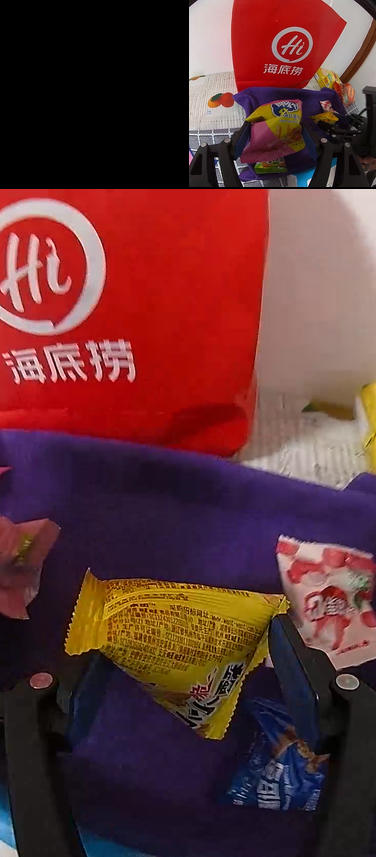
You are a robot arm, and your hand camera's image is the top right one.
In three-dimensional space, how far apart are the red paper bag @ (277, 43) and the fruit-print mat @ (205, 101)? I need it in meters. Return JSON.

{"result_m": 0.236}

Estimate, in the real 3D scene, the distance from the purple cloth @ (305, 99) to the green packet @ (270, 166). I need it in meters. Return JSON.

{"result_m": 0.214}

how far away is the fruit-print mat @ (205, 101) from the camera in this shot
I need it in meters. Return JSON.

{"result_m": 0.178}

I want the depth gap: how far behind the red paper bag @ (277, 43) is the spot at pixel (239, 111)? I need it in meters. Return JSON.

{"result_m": 0.060}

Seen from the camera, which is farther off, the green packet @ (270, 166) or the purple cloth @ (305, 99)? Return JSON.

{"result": "purple cloth"}

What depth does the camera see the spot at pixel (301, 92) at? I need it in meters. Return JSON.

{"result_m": 0.258}

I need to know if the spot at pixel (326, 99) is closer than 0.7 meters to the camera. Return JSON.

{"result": true}

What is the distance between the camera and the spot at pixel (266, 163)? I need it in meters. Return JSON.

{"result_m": 0.104}

